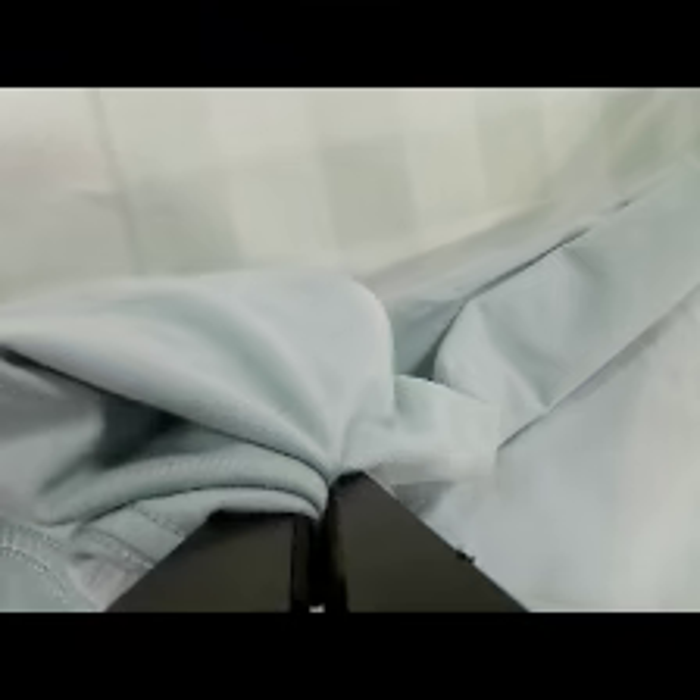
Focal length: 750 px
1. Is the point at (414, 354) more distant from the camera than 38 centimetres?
nope
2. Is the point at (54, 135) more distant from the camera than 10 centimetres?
yep
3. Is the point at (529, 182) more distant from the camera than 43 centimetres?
nope
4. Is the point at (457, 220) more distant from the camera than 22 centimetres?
yep
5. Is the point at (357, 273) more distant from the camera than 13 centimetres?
yep
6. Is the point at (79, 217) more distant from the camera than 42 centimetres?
nope
